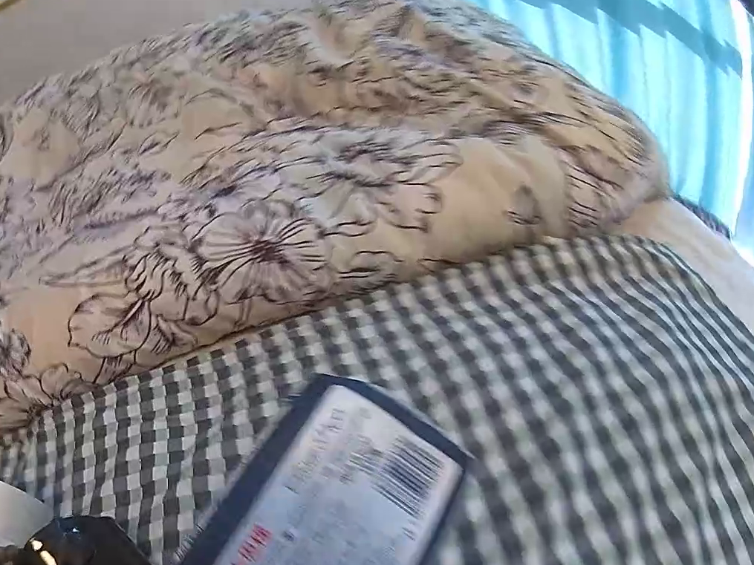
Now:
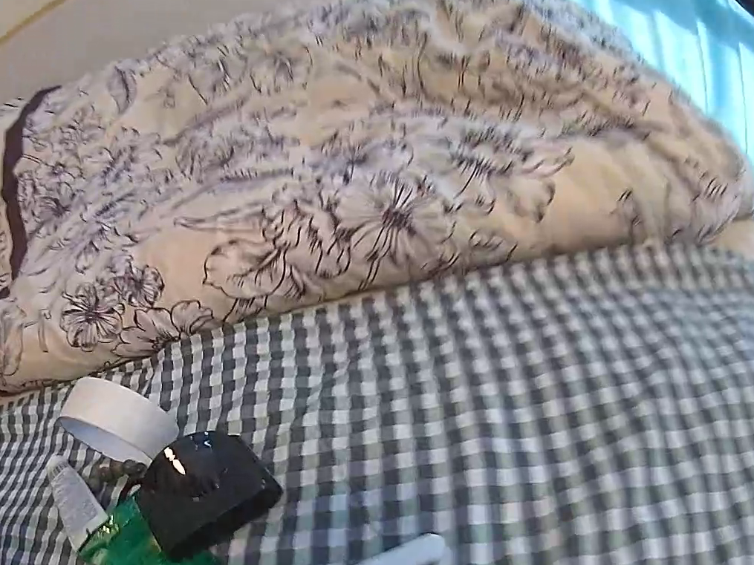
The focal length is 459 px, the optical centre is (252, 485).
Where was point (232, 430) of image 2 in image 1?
[106, 506]
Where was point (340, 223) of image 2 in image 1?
[205, 263]
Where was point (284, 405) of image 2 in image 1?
[157, 474]
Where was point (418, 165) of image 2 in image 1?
[289, 188]
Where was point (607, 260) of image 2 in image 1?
[504, 266]
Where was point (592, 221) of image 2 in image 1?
[485, 225]
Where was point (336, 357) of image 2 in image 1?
[210, 412]
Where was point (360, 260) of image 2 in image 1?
[230, 300]
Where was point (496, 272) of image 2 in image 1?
[380, 295]
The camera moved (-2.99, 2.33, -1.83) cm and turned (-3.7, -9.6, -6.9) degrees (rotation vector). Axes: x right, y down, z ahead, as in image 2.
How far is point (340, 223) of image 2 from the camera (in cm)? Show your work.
Match in image 1: (205, 263)
Lens distortion: too large to triangulate
Depth by eye ≈ 29.2 cm
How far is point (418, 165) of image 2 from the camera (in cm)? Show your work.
Match in image 1: (289, 188)
Lens distortion: too large to triangulate
Depth by eye ≈ 27.3 cm
